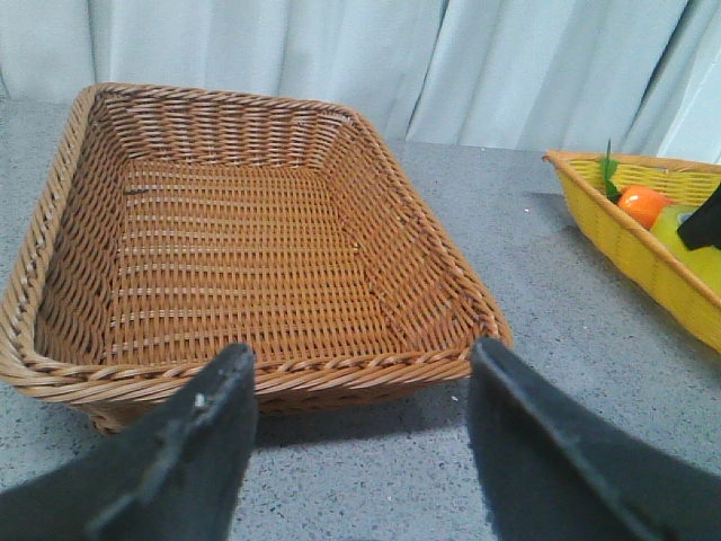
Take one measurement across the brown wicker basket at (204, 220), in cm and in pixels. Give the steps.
Actual size ≈ 24.6 cm
Edges: (14, 267), (437, 222)
Apparent size = √((437 − 14)² + (267 − 222)²) = 425 px
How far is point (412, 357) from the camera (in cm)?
26.6
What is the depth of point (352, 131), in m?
0.510
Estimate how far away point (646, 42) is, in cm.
72.4
